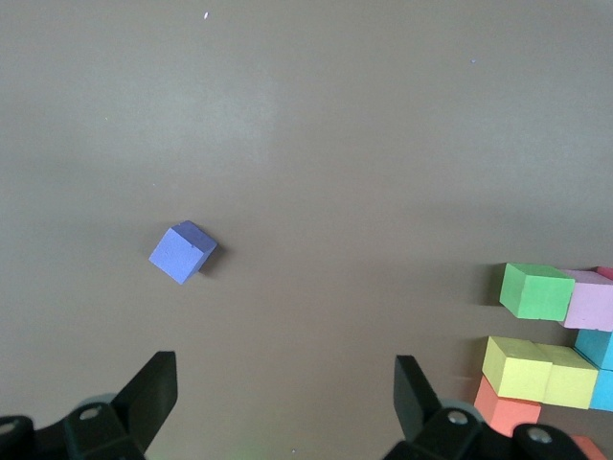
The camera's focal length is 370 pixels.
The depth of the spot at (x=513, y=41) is 0.470m.
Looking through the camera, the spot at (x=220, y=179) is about 0.545m away.
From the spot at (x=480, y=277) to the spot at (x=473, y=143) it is 0.191m.
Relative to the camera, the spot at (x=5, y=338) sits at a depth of 0.639m.
